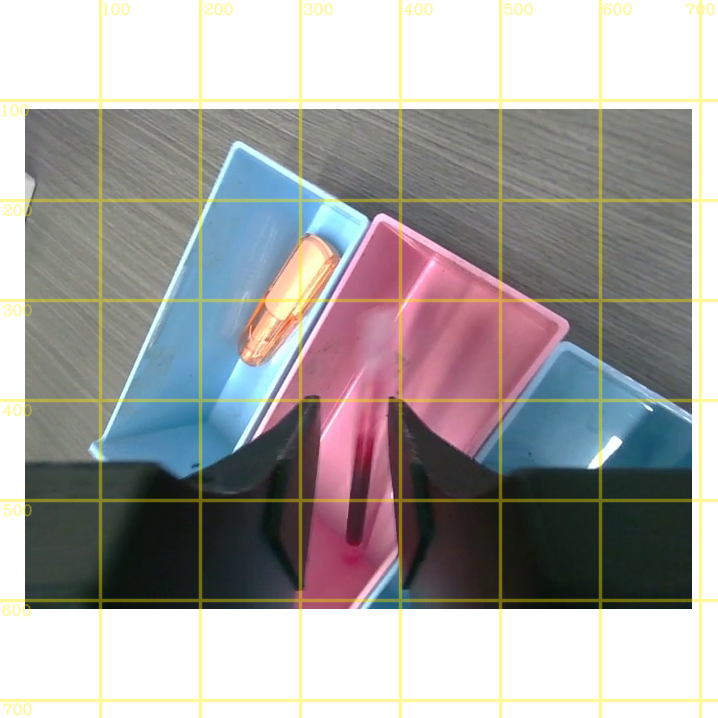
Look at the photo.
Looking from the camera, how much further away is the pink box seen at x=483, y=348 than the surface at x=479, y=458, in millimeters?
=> Approx. 62mm.
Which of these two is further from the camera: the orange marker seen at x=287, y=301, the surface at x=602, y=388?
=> The orange marker seen at x=287, y=301.
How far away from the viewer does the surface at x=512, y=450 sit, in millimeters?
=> Approx. 194mm.
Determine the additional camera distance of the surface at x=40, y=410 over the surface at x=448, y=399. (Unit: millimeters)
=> Approx. 140mm.
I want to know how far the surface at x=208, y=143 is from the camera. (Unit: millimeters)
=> Approx. 261mm.
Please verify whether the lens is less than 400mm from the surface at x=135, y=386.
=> Yes.
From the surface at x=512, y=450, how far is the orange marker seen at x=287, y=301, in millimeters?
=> Approx. 138mm.
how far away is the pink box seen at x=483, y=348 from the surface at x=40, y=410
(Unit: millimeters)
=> Approx. 368mm.
